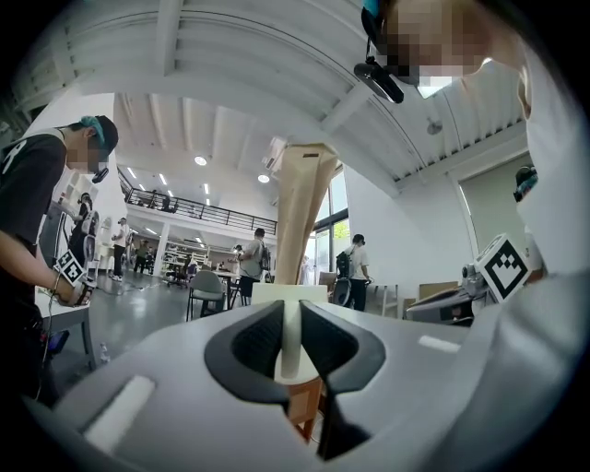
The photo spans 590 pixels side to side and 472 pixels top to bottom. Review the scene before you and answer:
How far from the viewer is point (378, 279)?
7.760ft

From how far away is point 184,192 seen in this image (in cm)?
665.1

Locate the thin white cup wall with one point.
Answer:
(289, 346)

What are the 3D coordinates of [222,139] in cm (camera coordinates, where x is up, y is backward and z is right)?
(420.5, -507.3, -306.3)

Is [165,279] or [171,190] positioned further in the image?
[171,190]

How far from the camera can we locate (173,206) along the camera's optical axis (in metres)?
5.28

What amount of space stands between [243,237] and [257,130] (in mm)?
4688

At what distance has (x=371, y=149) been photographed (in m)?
1.70

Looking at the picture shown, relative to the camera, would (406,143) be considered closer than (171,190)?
Yes

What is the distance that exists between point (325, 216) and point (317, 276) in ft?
6.76

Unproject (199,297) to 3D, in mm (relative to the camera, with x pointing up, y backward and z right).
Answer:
(-860, -1593, -1256)

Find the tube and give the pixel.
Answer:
[303,213]

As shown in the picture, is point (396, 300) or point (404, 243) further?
point (404, 243)

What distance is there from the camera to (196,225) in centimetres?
540.3

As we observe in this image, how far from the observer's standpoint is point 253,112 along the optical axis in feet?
3.72

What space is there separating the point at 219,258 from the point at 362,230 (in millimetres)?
6963

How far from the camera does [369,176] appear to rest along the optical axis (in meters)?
1.92

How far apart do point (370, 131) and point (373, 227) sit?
188.7cm

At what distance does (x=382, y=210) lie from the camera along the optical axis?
8.430ft
